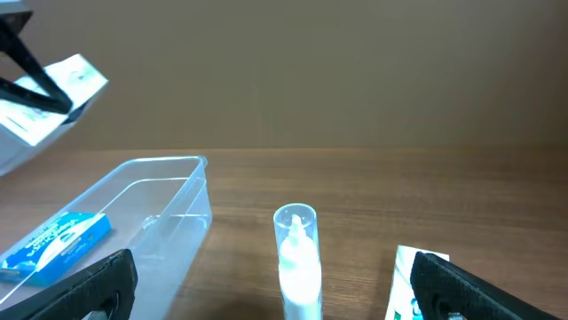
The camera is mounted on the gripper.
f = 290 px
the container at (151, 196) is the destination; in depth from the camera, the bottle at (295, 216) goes farther
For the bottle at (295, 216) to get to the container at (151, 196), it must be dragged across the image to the left.
